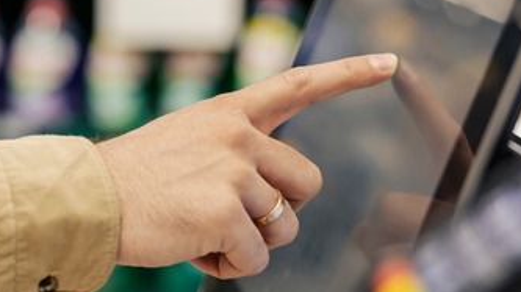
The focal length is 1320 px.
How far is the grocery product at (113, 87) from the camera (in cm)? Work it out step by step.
Edges: (117, 46), (117, 134)
True size: about 26.7 cm
Size in pixels = 134 - 46 = 88 px
Distance = focal length * true size / size in pixels = 1320 * 26.7 / 88 = 400.5 cm
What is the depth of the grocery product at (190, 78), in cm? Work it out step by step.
Edges: (160, 78), (221, 78)
True size: about 18.6 cm
Size in pixels = 221 - 160 = 61 px
Distance = focal length * true size / size in pixels = 1320 * 18.6 / 61 = 402.5 cm
